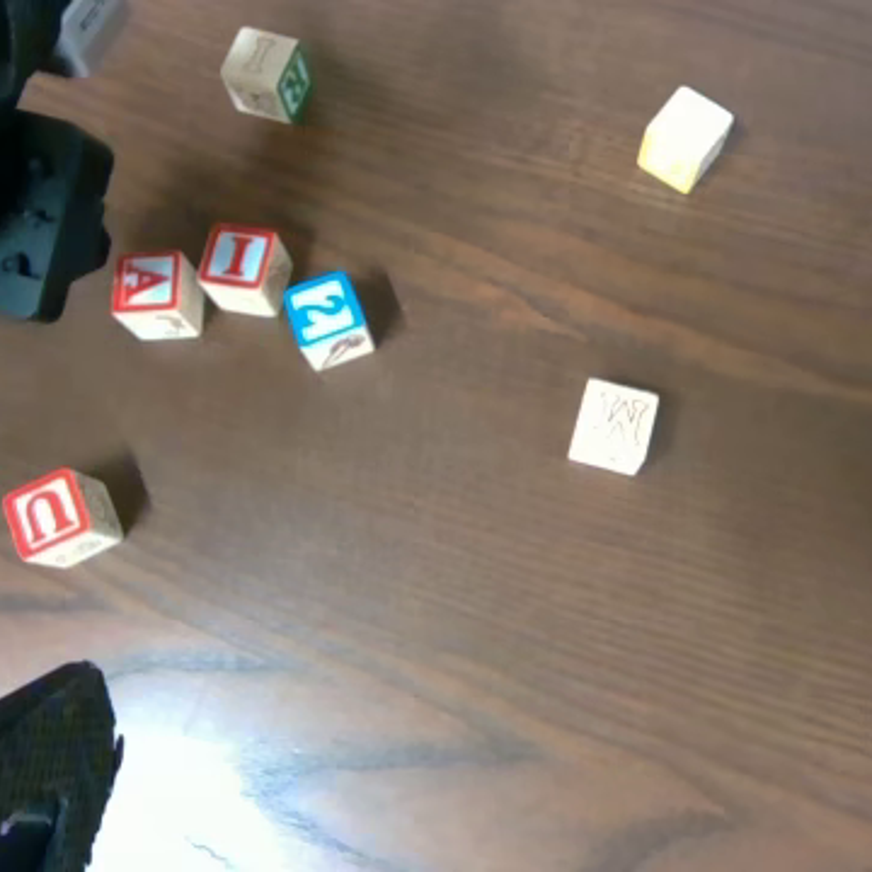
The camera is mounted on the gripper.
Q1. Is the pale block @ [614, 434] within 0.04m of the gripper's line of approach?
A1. No.

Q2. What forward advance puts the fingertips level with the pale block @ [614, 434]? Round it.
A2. 0.22m.

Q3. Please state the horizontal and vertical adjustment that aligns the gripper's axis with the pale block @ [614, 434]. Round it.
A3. Right 0.05m, then down 0.06m.

